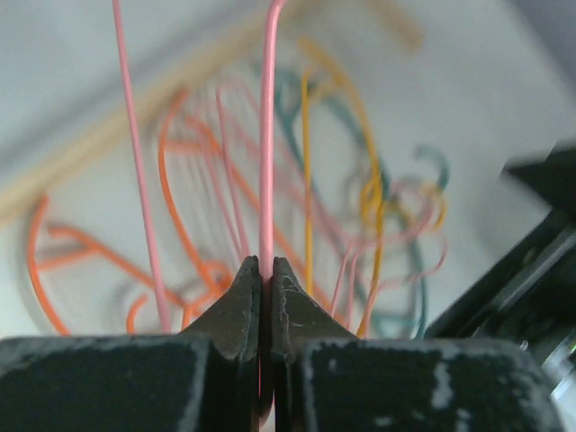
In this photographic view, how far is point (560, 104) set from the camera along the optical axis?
0.58m

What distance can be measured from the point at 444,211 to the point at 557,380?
0.25 meters

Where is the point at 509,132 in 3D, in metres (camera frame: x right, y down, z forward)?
(0.307, -0.116, 0.547)

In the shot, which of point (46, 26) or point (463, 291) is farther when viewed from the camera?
point (463, 291)

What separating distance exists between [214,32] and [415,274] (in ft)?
1.24

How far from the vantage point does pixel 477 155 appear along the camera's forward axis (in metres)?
0.53

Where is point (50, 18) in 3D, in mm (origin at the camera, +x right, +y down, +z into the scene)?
(-264, -219, 415)

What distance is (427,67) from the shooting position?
532mm

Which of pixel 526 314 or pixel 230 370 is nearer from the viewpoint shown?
pixel 230 370

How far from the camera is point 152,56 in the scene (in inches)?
17.20

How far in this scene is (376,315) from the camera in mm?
448

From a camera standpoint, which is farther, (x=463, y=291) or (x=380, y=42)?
(x=380, y=42)

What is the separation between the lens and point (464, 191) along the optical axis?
20.09 inches

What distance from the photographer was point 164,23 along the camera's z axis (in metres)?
0.45

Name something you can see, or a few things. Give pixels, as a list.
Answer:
- pink hanger (266, 135)

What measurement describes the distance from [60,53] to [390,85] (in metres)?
0.40

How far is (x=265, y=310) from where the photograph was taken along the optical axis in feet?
0.31

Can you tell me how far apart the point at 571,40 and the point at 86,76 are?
691 millimetres
